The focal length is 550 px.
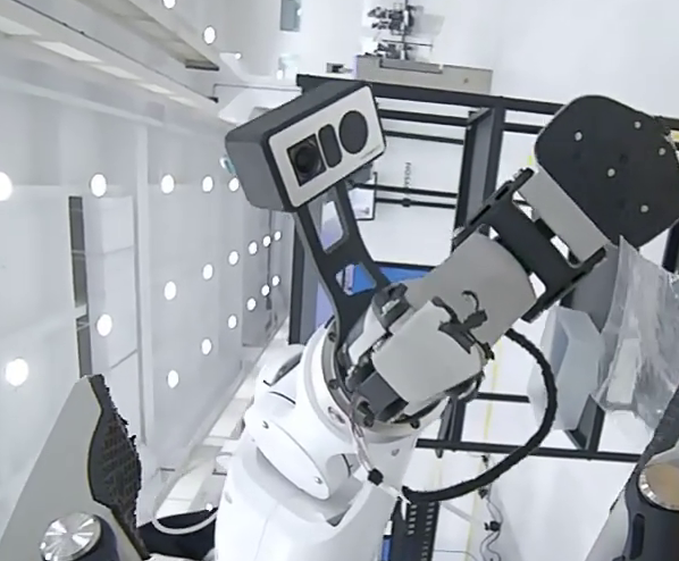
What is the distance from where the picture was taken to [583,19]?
7.975 ft

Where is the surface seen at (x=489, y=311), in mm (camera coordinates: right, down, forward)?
(55, 13, 205)

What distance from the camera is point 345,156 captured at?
247 mm

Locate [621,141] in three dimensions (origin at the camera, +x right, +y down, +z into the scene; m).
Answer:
(0.100, -0.051, 0.190)

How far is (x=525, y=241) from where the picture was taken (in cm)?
21.4

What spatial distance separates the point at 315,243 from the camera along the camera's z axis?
0.26 meters

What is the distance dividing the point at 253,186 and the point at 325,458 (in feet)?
0.51

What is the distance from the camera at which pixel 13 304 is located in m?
4.50

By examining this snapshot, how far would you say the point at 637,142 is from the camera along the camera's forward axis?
0.19 metres

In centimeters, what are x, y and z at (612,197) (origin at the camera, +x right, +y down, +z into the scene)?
(9.9, -3.1, 19.5)

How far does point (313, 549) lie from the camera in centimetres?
34.1

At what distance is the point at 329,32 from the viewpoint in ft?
18.07

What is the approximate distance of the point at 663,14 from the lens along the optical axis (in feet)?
5.52
